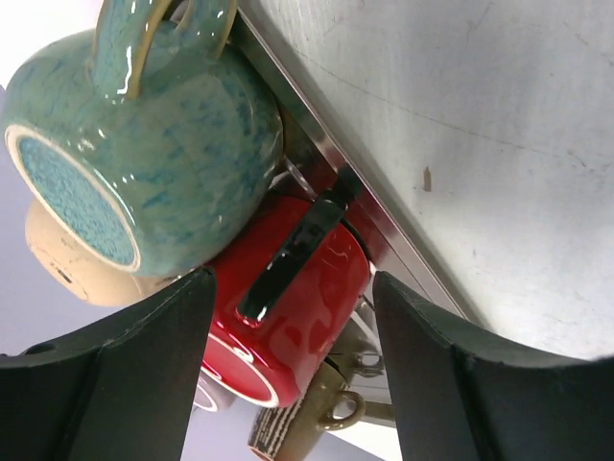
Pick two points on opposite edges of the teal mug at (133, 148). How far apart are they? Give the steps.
Physical span ≈ 11.0 cm
Endpoints: (50, 212), (247, 61)
Span in the image = √((247 - 50)² + (212 - 61)²) = 248 px
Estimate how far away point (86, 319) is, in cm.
42.6
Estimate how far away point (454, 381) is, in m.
0.067
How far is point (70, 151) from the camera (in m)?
0.120
